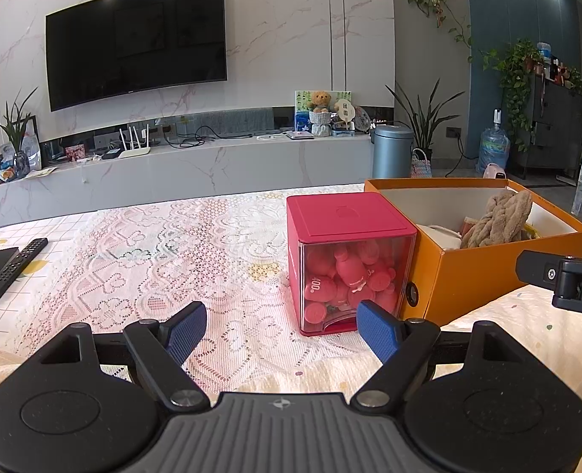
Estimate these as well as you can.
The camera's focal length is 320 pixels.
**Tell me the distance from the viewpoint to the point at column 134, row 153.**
1677 millimeters

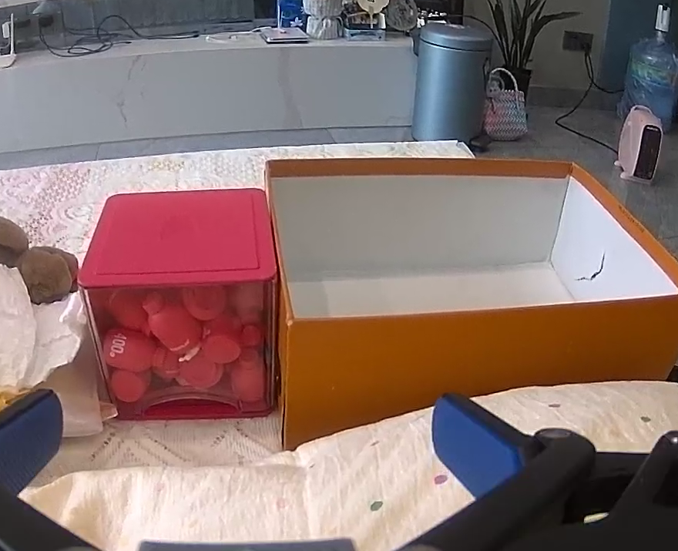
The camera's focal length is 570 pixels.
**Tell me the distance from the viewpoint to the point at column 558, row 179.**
517 millimeters

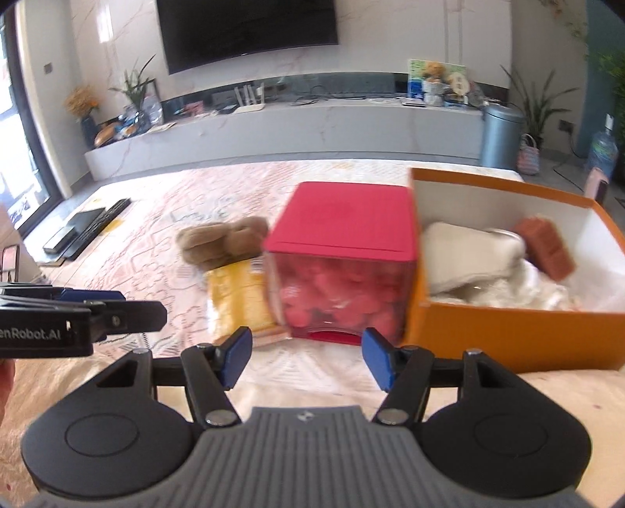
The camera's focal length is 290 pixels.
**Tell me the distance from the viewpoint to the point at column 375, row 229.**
227 millimeters

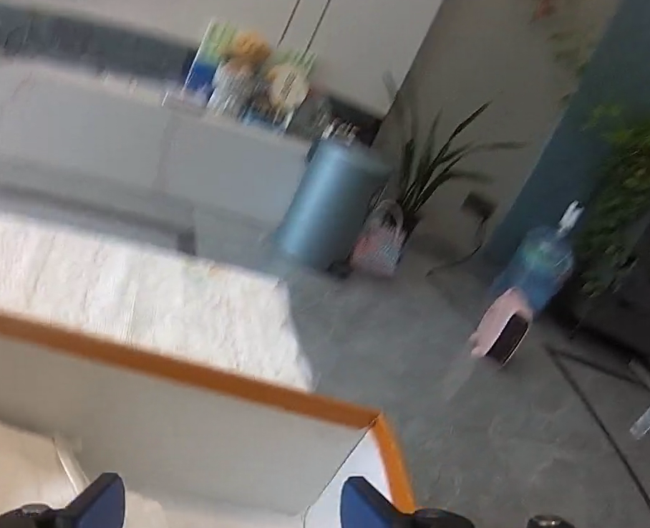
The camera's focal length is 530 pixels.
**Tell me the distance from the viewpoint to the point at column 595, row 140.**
2219 millimeters

